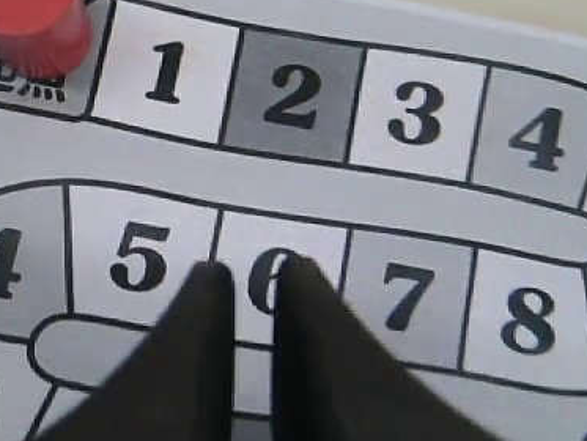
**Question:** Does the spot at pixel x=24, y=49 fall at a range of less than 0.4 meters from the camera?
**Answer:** Yes.

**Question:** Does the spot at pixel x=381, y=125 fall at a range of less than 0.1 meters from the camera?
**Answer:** No.

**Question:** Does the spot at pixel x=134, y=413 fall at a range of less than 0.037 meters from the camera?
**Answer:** No.

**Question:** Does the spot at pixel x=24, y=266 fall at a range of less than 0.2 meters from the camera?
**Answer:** No.

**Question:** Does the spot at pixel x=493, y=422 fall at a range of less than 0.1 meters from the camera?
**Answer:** No.

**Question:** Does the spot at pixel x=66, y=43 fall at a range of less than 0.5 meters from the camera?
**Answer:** Yes.

